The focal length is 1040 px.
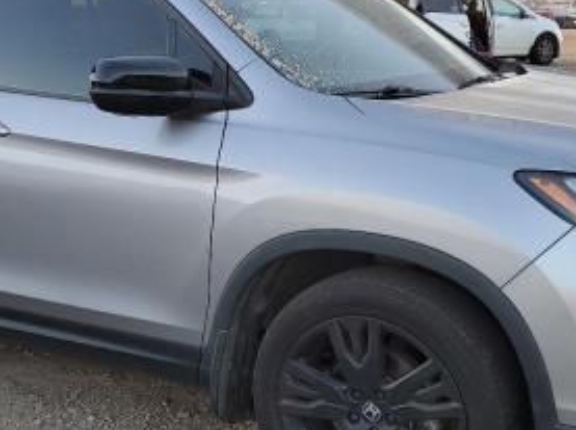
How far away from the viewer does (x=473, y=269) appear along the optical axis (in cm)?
264

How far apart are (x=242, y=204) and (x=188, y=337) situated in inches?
18.2

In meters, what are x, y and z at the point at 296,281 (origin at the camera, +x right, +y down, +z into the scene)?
(0.02, 0.20, 3.08)

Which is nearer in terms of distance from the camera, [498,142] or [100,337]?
[498,142]

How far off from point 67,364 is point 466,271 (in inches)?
84.2

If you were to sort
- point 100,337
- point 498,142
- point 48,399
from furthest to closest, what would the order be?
point 48,399 → point 100,337 → point 498,142

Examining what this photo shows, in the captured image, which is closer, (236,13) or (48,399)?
(236,13)

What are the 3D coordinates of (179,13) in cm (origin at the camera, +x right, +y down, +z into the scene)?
(-33, -61, 314)

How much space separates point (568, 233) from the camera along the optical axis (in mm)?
2561

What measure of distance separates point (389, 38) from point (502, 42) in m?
18.7

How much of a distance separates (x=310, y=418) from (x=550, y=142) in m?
1.01

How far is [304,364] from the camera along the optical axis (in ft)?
9.61

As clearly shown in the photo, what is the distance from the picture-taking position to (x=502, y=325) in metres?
2.65

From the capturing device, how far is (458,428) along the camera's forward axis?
274 centimetres

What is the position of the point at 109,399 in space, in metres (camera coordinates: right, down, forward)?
(-0.68, 0.70, 3.91)

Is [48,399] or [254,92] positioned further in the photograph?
[48,399]

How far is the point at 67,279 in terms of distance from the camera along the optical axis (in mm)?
3261

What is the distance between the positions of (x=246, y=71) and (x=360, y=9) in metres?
0.90

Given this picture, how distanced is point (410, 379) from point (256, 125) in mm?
821

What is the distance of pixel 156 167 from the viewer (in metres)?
3.05

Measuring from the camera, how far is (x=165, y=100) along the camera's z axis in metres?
2.93

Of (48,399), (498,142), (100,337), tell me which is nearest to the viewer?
(498,142)

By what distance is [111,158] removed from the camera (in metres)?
3.12
